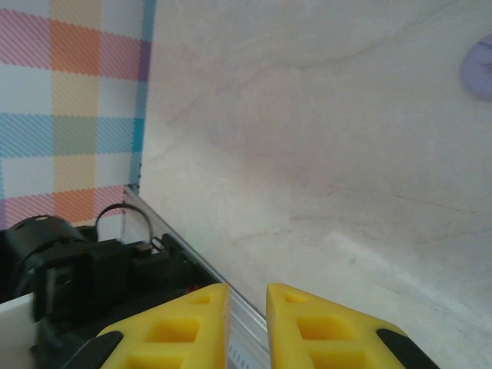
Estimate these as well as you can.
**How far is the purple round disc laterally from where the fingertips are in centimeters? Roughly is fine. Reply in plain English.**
The horizontal offset in the image from the tool tip to the purple round disc is 18cm right.

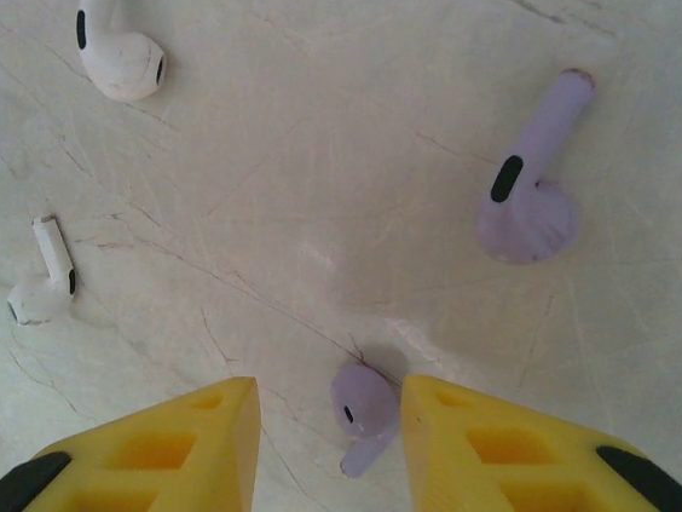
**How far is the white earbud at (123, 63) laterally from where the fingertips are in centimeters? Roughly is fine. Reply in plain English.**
The horizontal offset in the image from the tool tip to the white earbud at (123, 63) is 4cm left.

